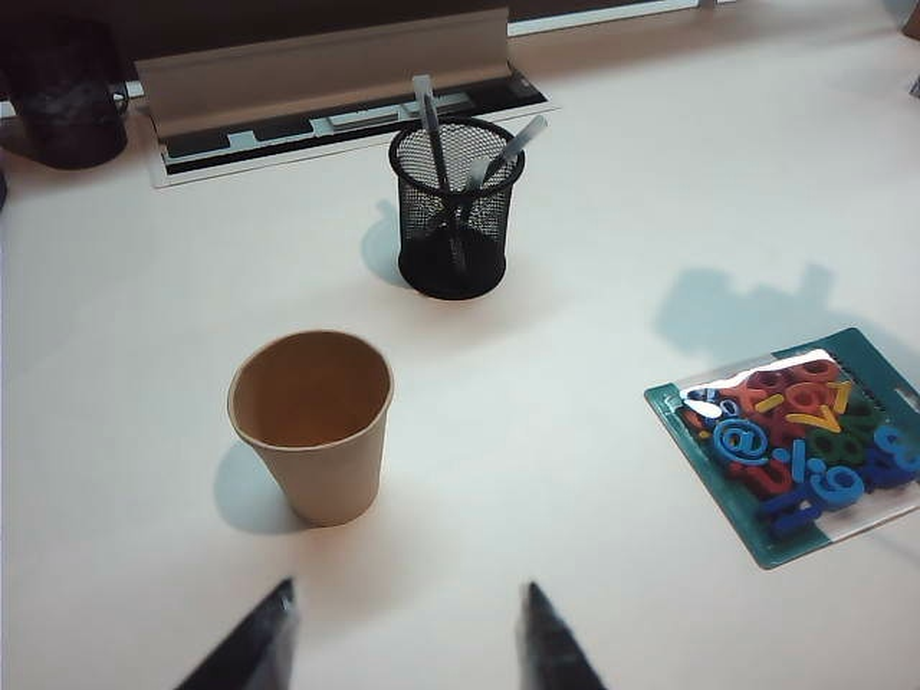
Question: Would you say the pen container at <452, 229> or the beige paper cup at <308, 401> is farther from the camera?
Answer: the pen container

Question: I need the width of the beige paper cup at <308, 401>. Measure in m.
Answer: approx. 0.072 meters

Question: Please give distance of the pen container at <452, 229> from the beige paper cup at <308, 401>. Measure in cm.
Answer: approx. 15.1 centimeters

